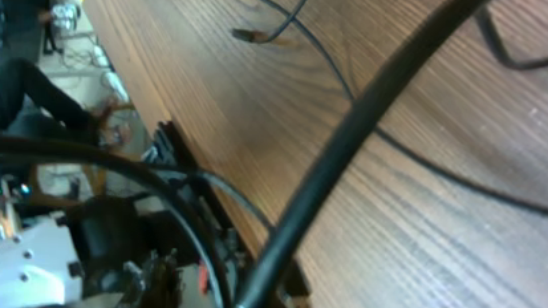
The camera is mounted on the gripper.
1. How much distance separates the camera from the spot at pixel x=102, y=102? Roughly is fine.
about 235 cm
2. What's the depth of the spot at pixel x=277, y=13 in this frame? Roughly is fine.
about 39 cm
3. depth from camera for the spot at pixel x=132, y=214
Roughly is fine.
about 39 cm
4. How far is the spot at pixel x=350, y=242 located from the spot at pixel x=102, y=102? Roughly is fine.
about 228 cm
